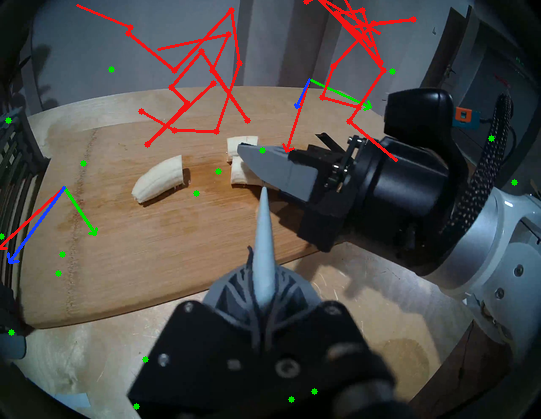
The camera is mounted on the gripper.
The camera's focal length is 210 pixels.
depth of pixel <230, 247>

Approx. 6.8 inches

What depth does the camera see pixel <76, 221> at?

Approx. 6.3 inches

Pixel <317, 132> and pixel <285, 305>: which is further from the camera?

Pixel <317, 132>

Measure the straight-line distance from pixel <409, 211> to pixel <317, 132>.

Approx. 12.0 inches

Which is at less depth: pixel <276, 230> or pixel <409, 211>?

Pixel <409, 211>

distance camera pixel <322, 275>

Approx. 7.4 inches

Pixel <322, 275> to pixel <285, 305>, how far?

Approx. 4.5 inches

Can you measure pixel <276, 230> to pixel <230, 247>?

Approx. 1.8 inches

